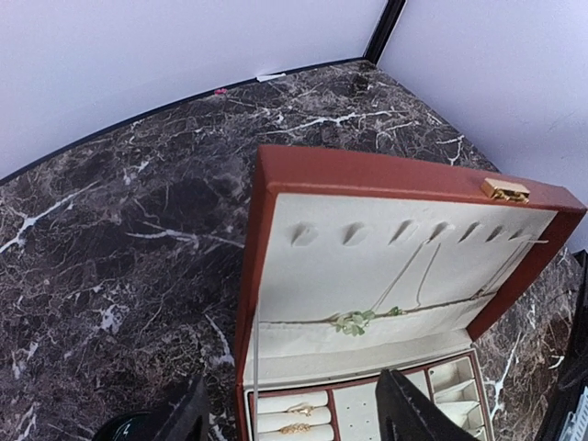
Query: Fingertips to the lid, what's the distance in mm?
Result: 96
